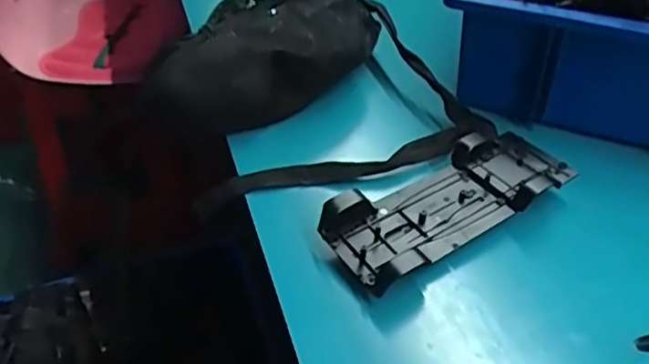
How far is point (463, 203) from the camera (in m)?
0.444
